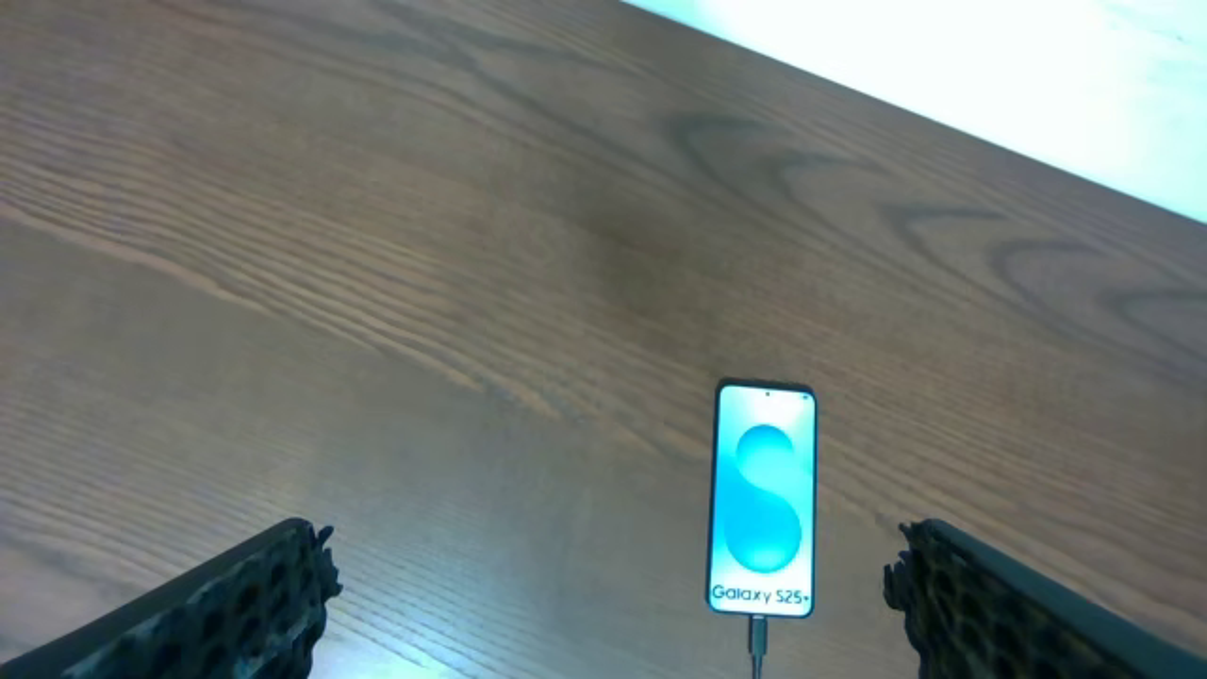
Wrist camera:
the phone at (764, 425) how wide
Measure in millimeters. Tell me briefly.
The phone at (764, 425) has a width of 75 mm.
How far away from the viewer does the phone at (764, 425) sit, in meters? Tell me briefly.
The phone at (764, 425) sits 0.445 m from the camera.
